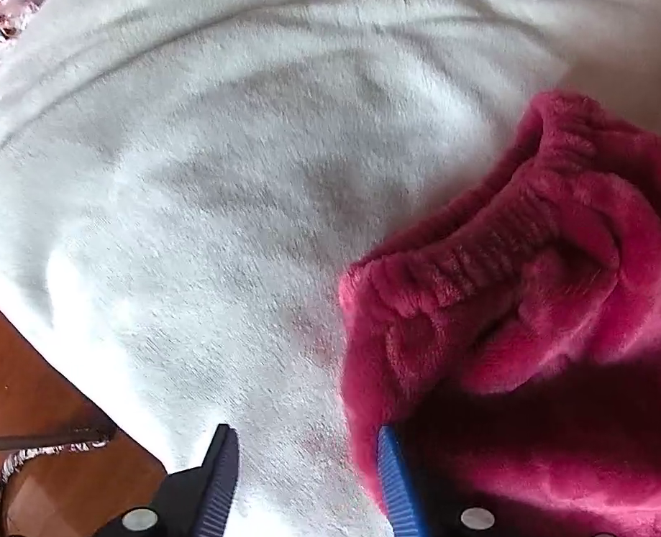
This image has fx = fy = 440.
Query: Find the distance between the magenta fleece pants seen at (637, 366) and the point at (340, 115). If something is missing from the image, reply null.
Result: They're about 0.19 m apart.
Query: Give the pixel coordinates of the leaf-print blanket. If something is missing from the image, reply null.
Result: null
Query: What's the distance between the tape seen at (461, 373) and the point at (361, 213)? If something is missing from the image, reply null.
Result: null
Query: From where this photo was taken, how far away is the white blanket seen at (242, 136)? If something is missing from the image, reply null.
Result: The white blanket seen at (242, 136) sits about 0.23 m away.
